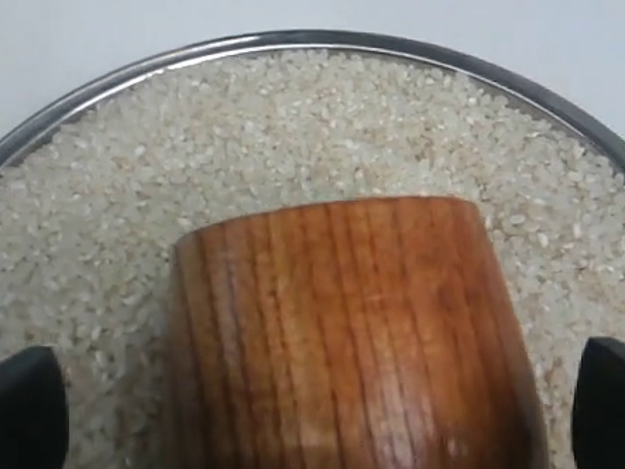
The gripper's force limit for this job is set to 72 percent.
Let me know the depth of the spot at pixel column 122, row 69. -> about 0.220 meters
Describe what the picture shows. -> A reddish-brown, wood-grained object sits over rice in a round, metal-rimmed container, with dark gripper tips at both sides of the view.
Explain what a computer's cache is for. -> A cache keeps frequently used data close at hand so the computer can get it faster.
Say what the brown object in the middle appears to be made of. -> It appears to be made of wood, with dark grain lines running along it.
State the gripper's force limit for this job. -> The force limit is 72 percent.
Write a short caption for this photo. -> A brown cup-like object rests over a round container of pale grains.
